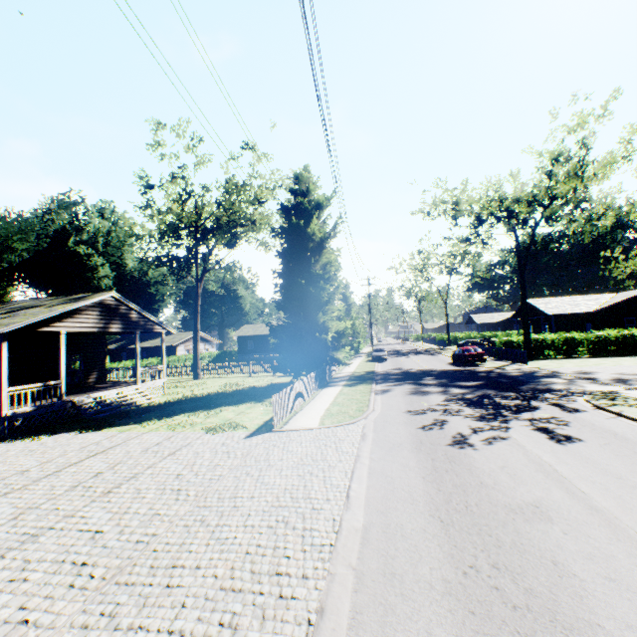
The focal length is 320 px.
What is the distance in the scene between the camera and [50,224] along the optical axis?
137ft

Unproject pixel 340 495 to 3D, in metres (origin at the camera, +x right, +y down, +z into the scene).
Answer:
(0.48, 3.77, 6.79)

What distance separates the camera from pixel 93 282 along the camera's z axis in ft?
143

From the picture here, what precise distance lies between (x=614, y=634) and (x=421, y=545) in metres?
2.26

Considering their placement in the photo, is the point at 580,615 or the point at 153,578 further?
the point at 153,578

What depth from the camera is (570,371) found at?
22.1 metres

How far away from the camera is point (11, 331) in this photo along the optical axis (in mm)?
14375

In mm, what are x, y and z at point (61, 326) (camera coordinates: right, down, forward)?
(-12673, 417, 15688)

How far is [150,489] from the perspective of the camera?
7.72 meters

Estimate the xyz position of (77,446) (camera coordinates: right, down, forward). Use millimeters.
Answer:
(-8756, 4640, 11555)

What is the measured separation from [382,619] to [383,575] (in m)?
0.70

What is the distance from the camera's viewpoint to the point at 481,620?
3.72m

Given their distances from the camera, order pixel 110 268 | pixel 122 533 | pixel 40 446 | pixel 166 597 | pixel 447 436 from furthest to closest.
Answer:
pixel 110 268 > pixel 40 446 > pixel 447 436 > pixel 122 533 > pixel 166 597

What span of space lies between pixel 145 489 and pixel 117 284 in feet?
161

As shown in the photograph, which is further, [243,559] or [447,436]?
[447,436]

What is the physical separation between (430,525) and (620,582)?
8.05 feet

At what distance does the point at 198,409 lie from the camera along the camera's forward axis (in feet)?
54.7

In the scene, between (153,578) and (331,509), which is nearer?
(153,578)

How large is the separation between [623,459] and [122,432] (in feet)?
54.0

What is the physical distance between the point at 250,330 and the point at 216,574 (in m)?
56.2

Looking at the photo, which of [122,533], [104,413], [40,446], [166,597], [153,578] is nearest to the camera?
[166,597]

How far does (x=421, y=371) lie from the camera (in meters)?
26.8

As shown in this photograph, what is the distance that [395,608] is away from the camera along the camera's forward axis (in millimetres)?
3943
